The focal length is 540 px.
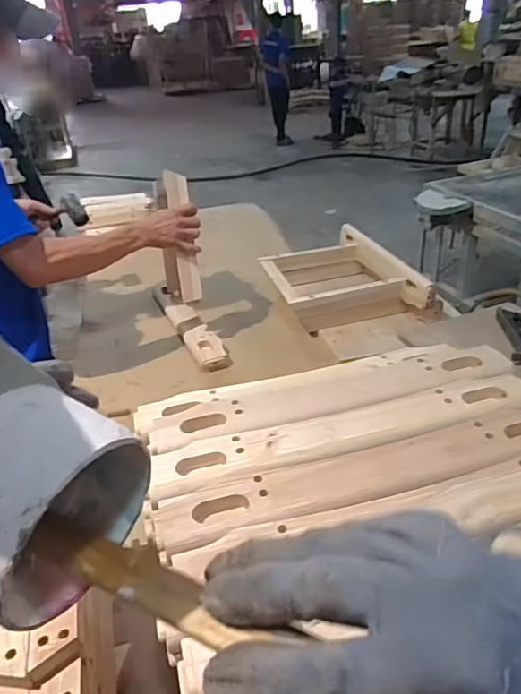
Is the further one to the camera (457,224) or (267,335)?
(457,224)

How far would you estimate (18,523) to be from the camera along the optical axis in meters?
0.17

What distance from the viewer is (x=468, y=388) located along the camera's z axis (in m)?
0.69

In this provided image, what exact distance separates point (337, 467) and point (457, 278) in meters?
2.44

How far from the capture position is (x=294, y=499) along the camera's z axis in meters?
0.55

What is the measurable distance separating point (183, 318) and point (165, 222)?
0.32 m

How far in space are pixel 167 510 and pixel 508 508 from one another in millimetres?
341

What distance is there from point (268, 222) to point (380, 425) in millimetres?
1510

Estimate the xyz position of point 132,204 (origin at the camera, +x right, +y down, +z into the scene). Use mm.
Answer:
(-482, -538, 2077)

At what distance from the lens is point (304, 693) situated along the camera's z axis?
15.7 cm

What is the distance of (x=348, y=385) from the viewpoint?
0.71 meters

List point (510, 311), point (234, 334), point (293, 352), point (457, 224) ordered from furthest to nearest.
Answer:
point (457, 224) > point (234, 334) > point (293, 352) > point (510, 311)

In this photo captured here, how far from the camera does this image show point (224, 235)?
197.4 centimetres

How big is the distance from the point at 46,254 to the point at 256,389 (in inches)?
22.76

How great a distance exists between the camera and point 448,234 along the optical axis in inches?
107.95

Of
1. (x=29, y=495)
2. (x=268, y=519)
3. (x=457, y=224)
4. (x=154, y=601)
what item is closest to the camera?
(x=29, y=495)

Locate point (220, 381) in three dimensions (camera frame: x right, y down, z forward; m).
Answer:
(-0.088, 0.075, 1.191)

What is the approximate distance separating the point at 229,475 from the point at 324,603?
0.42m

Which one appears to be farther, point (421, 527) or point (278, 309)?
point (278, 309)

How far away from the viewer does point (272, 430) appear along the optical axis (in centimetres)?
64.9

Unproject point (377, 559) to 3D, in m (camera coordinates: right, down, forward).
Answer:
(0.040, 0.073, 0.181)

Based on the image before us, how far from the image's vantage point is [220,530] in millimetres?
524

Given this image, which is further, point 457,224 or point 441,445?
point 457,224
